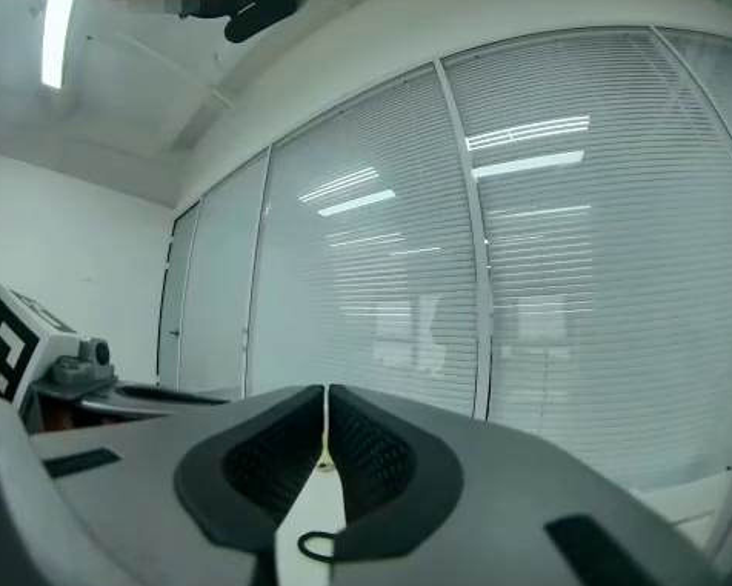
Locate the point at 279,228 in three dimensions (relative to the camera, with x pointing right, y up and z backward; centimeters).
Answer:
(-45.5, 34.1, -113.7)

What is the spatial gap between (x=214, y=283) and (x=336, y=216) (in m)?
1.093

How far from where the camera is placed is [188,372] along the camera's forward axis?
1532mm

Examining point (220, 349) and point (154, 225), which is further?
point (154, 225)

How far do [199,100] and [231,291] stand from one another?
2382 mm

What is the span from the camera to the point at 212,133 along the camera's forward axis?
2.070 meters

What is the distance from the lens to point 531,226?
1.954ft

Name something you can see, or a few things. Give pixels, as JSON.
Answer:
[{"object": "cord", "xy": [319, 548]}]

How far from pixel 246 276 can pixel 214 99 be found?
2.404m

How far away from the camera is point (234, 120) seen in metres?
1.767

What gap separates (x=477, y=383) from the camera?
1.990ft

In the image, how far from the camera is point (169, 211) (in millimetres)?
2282

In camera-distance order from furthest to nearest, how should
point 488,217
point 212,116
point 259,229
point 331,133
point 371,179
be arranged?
1. point 212,116
2. point 259,229
3. point 331,133
4. point 371,179
5. point 488,217

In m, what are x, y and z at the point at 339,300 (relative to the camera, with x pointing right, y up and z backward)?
(-0.104, -0.031, -0.899)

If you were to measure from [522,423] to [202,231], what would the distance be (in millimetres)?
2387

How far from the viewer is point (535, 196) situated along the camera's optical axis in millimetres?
590

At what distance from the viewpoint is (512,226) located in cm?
62.1

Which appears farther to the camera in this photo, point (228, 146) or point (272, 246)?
point (228, 146)
